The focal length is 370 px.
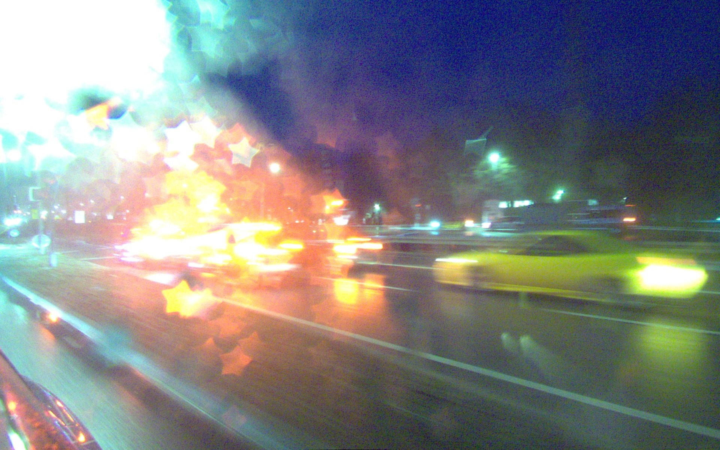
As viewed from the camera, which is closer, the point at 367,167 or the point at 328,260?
the point at 328,260

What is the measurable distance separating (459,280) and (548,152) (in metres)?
43.1

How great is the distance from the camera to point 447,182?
184 feet

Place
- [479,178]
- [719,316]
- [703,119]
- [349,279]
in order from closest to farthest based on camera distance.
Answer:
[719,316]
[349,279]
[703,119]
[479,178]

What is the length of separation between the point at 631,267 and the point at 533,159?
4402 centimetres

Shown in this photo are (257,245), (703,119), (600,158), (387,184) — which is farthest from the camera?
(387,184)

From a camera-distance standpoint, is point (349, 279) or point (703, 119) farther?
point (703, 119)

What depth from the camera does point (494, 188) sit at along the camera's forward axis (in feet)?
210

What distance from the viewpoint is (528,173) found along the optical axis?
4604 cm

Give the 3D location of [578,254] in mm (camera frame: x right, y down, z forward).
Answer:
(3933, 532, 6556)

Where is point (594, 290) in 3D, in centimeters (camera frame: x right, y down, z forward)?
(410, 110, 638)

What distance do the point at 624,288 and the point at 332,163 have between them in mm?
73509

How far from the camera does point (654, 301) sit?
5.85 meters

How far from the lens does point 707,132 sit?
1935cm

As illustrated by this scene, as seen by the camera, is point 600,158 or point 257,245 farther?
point 600,158

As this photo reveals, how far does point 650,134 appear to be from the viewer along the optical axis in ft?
69.1

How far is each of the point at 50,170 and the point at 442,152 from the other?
162 feet

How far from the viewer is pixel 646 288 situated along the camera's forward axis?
19.4ft

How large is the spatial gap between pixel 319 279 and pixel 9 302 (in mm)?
6420

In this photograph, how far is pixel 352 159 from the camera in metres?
74.5

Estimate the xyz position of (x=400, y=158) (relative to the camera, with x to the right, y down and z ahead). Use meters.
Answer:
(8.51, -11.73, 69.63)

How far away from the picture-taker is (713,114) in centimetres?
2052

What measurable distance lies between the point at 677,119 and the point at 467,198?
1403 inches
